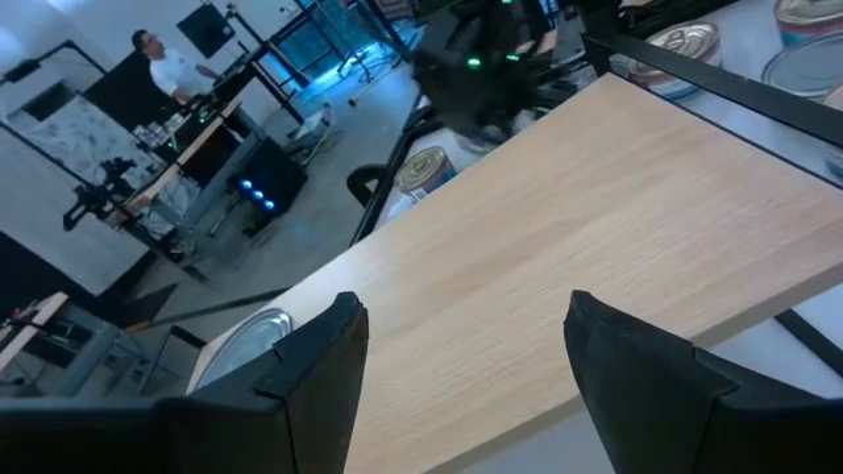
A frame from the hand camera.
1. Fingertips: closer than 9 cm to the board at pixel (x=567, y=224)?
no
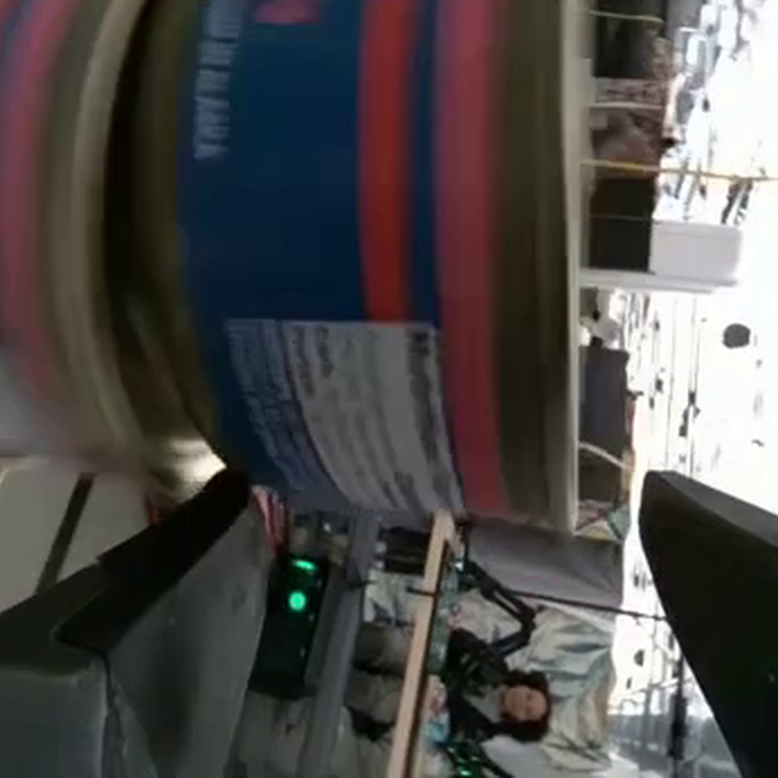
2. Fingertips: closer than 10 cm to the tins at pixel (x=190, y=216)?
yes
